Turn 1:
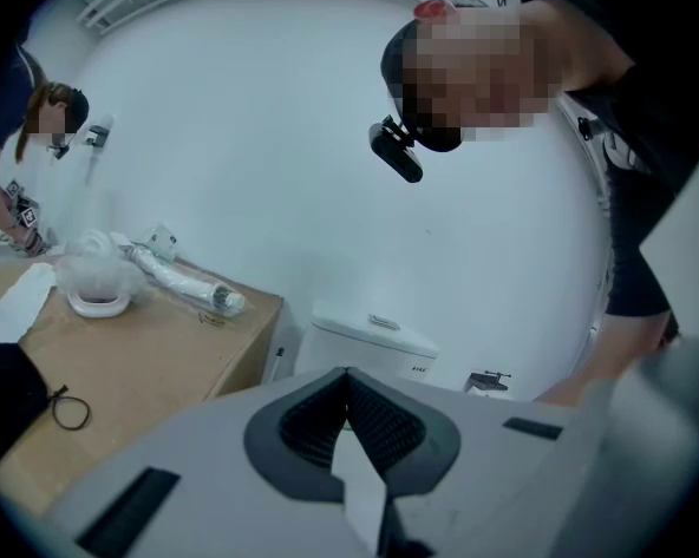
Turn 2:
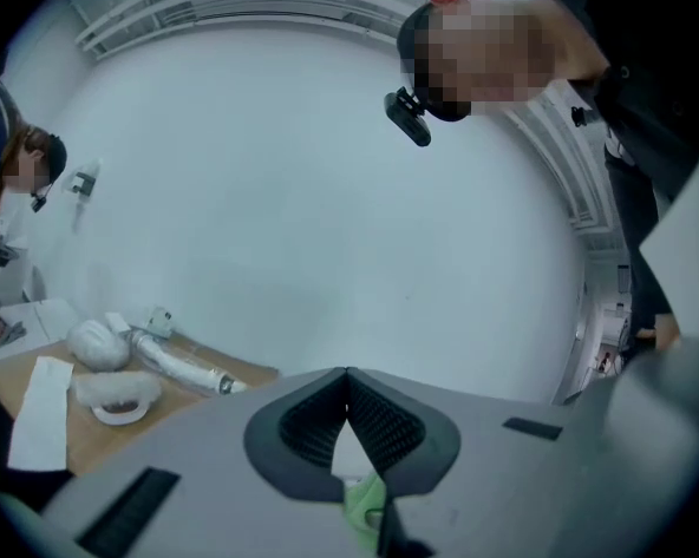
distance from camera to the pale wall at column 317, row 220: 0.59 m
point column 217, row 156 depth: 0.50 m
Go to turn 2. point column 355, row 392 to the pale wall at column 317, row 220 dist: 0.58 m
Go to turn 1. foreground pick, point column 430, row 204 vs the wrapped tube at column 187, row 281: the wrapped tube at column 187, row 281
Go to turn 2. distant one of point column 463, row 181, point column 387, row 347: point column 463, row 181
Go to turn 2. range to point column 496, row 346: 0.81 m
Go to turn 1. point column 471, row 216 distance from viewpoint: 0.60 m
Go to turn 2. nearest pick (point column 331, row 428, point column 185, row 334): point column 331, row 428
